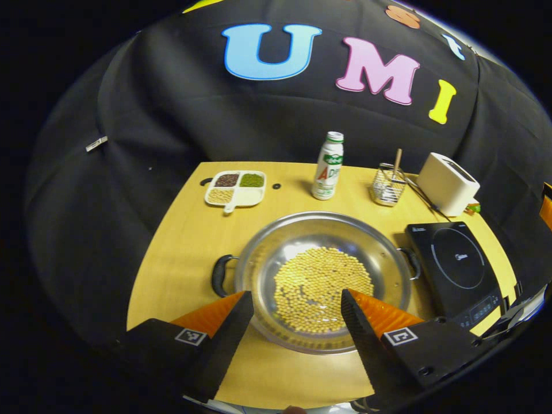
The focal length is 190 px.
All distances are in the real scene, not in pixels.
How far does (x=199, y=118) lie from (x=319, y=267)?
24.91 inches

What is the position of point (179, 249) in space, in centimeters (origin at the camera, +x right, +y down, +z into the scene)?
(-21.3, 10.3, 35.2)

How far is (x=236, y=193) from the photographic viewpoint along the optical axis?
0.48 m

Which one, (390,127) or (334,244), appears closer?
(334,244)

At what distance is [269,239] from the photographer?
0.32m

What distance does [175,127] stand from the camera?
542 millimetres

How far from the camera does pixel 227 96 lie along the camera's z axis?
19.57 inches

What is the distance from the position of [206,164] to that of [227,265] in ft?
1.56

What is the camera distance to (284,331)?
0.21 meters

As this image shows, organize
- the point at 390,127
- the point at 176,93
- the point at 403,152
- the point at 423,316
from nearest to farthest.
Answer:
1. the point at 423,316
2. the point at 176,93
3. the point at 390,127
4. the point at 403,152

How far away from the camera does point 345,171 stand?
0.64 m

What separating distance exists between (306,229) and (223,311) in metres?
0.27

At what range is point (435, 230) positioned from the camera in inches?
12.42

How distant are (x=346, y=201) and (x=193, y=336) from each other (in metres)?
0.51

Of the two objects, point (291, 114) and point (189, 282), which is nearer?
point (189, 282)

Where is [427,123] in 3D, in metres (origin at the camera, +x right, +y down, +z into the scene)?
(0.694, -0.460, 0.557)

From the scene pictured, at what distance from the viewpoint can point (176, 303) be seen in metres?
0.26

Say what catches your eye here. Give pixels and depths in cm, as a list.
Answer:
- handle (219, 275): 27.7 cm
